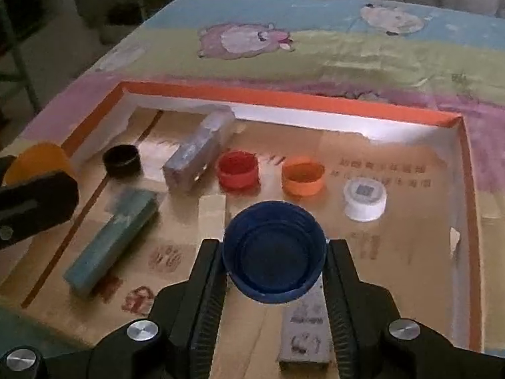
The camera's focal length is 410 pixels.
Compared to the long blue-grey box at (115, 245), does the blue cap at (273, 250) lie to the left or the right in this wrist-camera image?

right

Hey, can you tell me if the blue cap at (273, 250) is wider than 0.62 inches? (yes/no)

Yes.

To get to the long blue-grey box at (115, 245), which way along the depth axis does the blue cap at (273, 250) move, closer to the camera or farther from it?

farther

